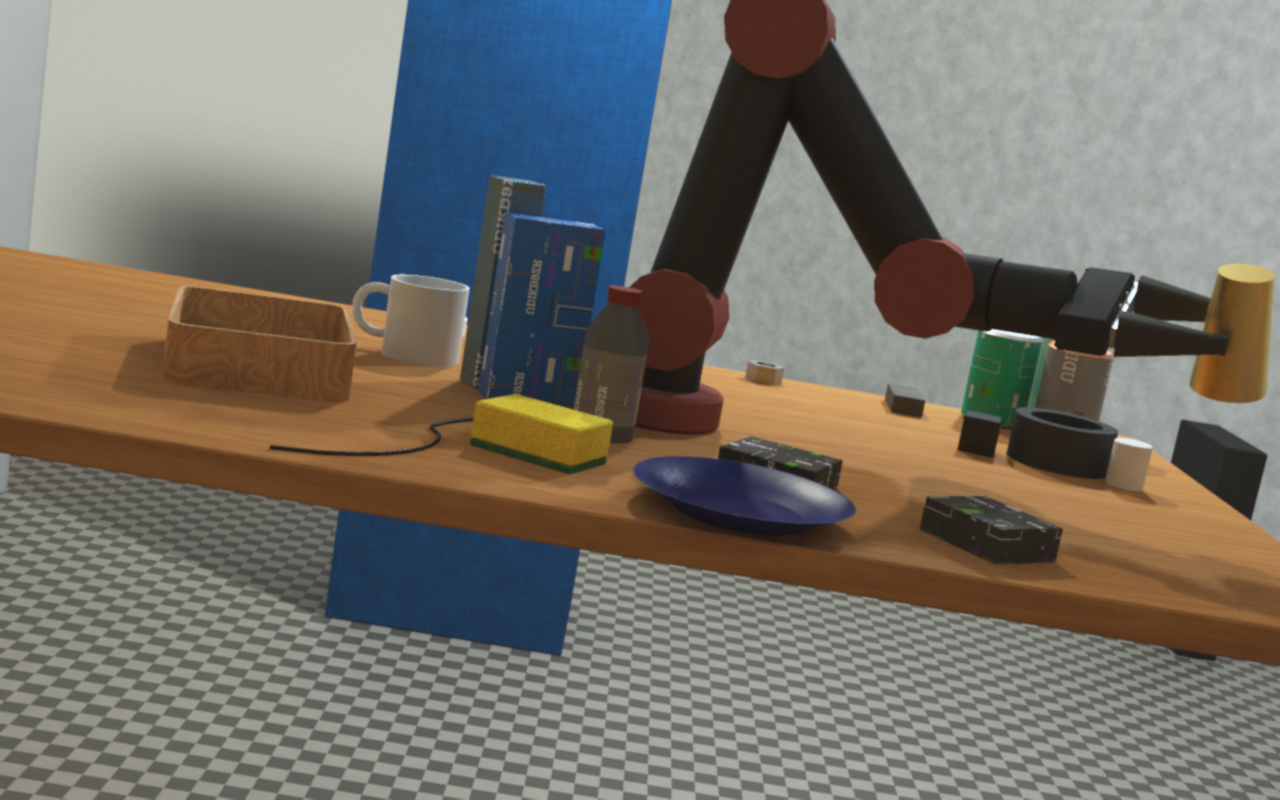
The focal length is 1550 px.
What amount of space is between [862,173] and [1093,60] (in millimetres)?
4015

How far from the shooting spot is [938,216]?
18.296ft

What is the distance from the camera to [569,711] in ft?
9.127

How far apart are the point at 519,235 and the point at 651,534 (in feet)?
1.332

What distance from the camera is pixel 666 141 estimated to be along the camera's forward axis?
6.524 m

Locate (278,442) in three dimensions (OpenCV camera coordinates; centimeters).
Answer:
(-27.9, 3.3, 119.4)

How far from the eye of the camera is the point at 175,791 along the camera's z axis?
225.3 cm

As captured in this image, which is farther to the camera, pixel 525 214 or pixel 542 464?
pixel 525 214

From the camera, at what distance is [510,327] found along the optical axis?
1.462 meters

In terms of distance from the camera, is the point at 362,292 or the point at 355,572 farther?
the point at 355,572

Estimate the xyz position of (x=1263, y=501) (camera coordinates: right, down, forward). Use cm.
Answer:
(192.0, 31.3, 476.3)

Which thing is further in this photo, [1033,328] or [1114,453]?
[1114,453]

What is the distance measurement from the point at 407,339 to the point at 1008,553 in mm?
676

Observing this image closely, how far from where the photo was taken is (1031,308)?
4.743 feet

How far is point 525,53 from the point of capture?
2.818 meters

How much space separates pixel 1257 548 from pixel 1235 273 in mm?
252

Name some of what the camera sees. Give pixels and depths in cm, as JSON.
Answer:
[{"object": "mug", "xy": [418, 319], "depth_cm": 158.1}]

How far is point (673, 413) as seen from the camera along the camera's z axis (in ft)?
4.793
